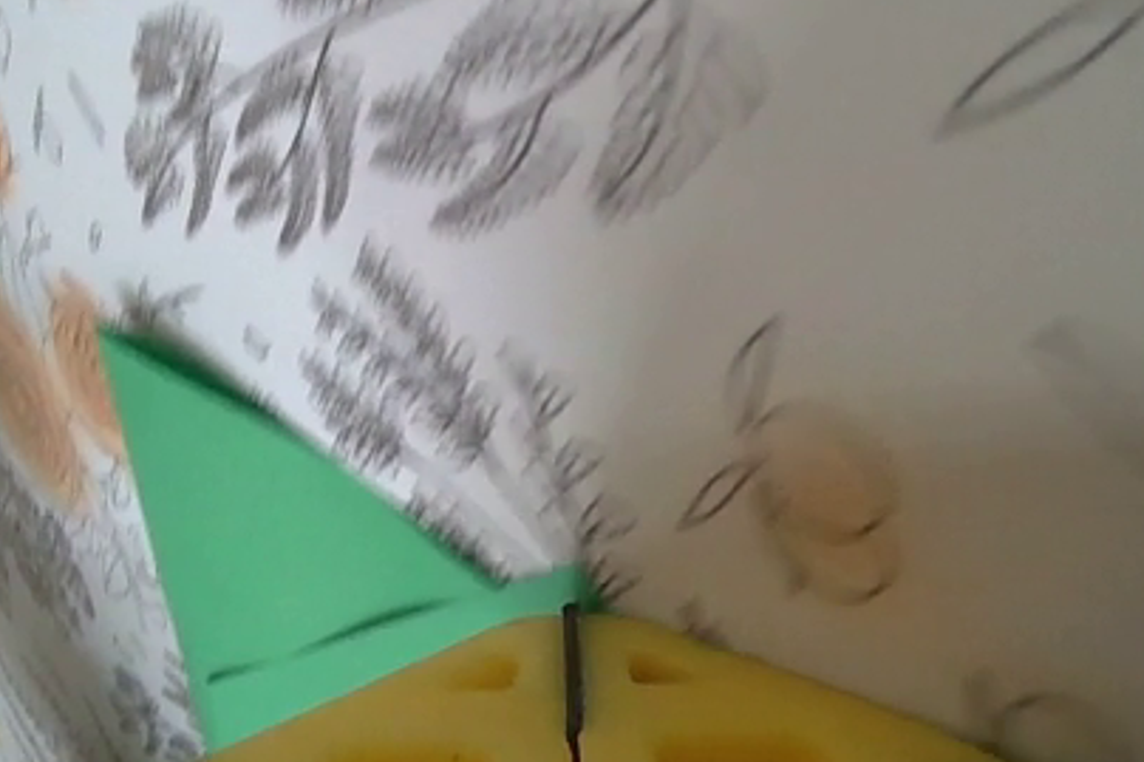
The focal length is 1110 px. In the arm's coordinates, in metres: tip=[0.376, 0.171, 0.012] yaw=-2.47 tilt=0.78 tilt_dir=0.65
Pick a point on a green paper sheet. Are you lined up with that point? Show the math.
Green paper sheet: at (310, 590)
Where the gripper would land if it went straight down: (588, 653)
Error right in the image ≈ -0.041 m
Error up in the image ≈ -0.017 m, ignoring height (the point only appears above the landing spot because of the viewpoint)
Image right, in the arm's axes = (cos(yaw), sin(yaw)) = (cos(-2.47), sin(-2.47)) = (-0.783, -0.622)
Image up, in the arm's axes = (-sin(yaw), cos(yaw)) = (0.622, -0.783)
Move = error right * image right + error up * image up = -0.041 * (-0.783, -0.622) + (-0.017) * (0.622, -0.783) = (0.022, 0.039) m
Target = tip + move = (0.376, 0.171) + (0.022, 0.039) = (0.398, 0.210) m
Distance to move = sqrt(0.022^2 + 0.039^2) = 0.045 m
Lined up (within 0.02 m)? 0.045 >= 0.02, so no
